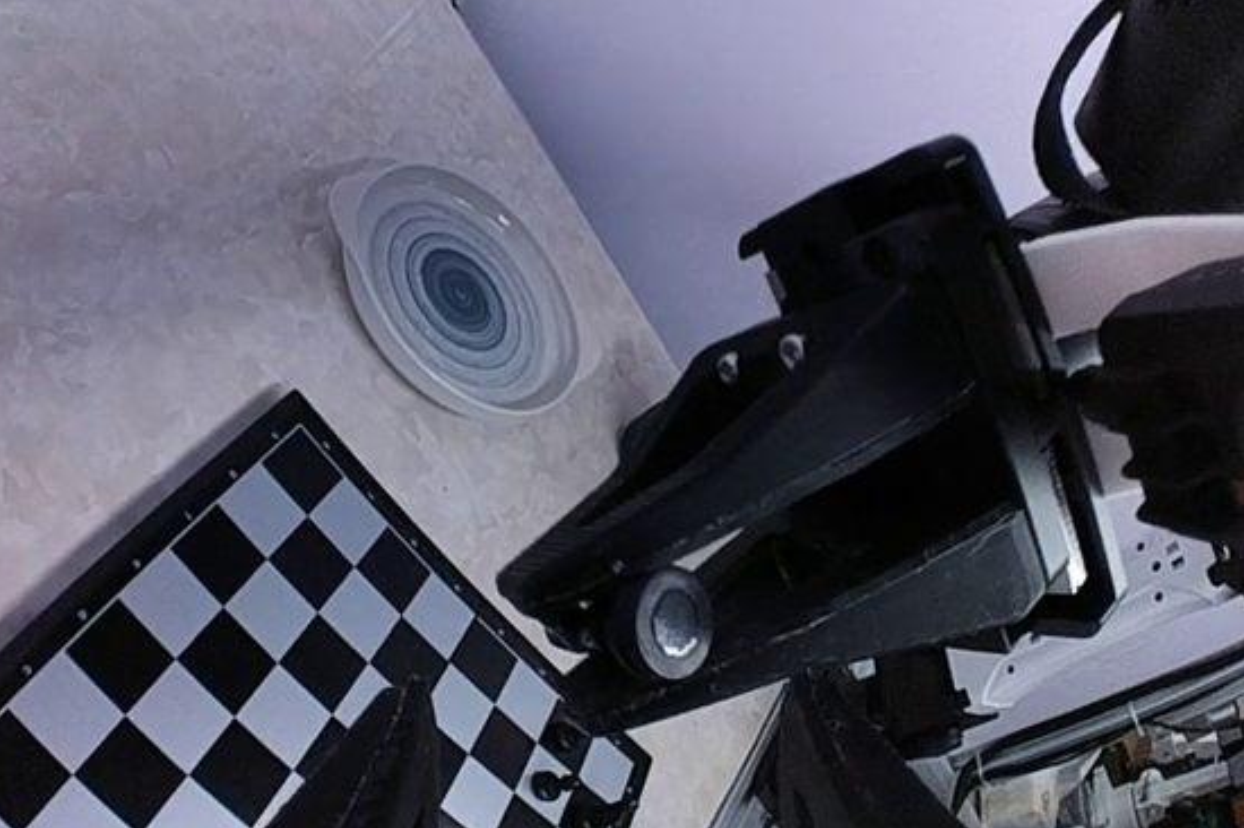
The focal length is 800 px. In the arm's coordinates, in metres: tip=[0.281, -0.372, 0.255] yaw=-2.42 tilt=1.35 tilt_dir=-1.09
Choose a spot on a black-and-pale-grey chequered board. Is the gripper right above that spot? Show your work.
Black-and-pale-grey chequered board: pixel (166, 706)
Spot straight below the gripper: (124, 812)
Offset right in the picture ~ 0.007 m
Offset up in the picture ~ 0.044 m
Picture right, in the arm's axes = (cos(yaw), sin(yaw)) = (cos(-2.42), sin(-2.42)) = (-0.751, -0.661)
Picture up, in the arm's axes = (-sin(yaw), cos(yaw)) = (0.661, -0.751)
Move = offset right * picture right + offset up * picture up = 0.007 * (-0.751, -0.661) + 0.044 * (0.661, -0.751) = (0.024, -0.038) m
Goal = tip + move = (0.281, -0.372) + (0.024, -0.038) = (0.305, -0.410) m
Length of the move = sqrt(0.024**2 + (-0.038)**2) = 0.045 m
Lined up (within 0.02 m)? 0.045 >= 0.02, so no
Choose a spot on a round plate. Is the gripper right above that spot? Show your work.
Round plate: pixel (455, 290)
Spot straight below the gripper: (124, 812)
Offset right in the picture ~ 0.108 m
Offset up in the picture ~ 0.346 m
Picture right, in the arm's axes = (cos(yaw), sin(yaw)) = (cos(-2.42), sin(-2.42)) = (-0.751, -0.661)
Picture up, in the arm's axes = (-sin(yaw), cos(yaw)) = (0.661, -0.751)
Move = offset right * picture right + offset up * picture up = 0.108 * (-0.751, -0.661) + 0.346 * (0.661, -0.751) = (0.148, -0.331) m
Goal = tip + move = (0.281, -0.372) + (0.148, -0.331) = (0.429, -0.703) m
Length of the move = sqrt(0.148**2 + (-0.331)**2) = 0.363 m
Lined up (within 0.02 m)? 0.363 >= 0.02, so no
